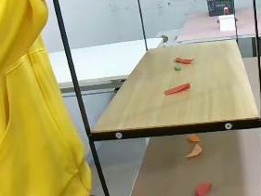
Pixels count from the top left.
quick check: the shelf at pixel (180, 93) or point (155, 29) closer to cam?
shelf at pixel (180, 93)
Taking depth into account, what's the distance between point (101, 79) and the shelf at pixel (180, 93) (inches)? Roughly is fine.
31
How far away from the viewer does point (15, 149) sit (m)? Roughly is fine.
0.51
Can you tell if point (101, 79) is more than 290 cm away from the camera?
Nope.
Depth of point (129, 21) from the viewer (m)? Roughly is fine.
3.59
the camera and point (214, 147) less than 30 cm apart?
Nope.
